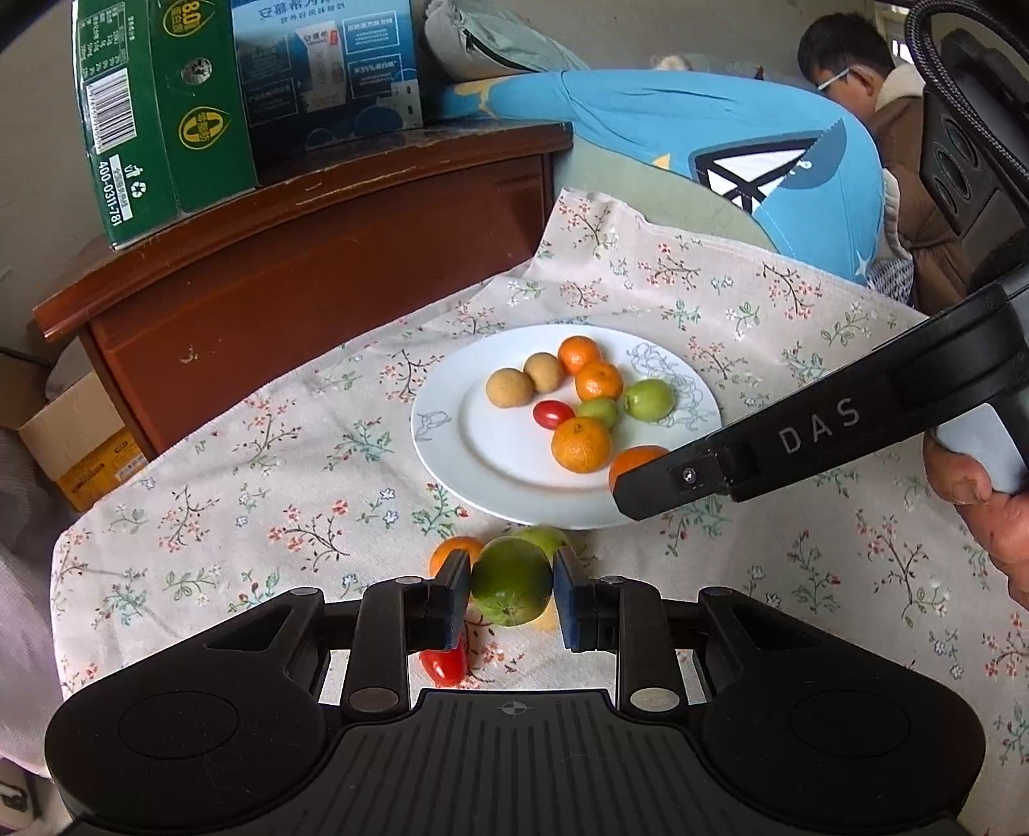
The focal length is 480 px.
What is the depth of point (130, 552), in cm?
24.9
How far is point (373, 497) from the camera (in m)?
0.281
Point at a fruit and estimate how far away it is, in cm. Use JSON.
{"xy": [512, 582], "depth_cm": 14.8}
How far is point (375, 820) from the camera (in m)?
0.037
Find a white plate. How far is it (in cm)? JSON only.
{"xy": [451, 444], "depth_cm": 29.4}
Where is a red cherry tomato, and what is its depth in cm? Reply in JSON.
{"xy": [444, 666], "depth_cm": 19.2}
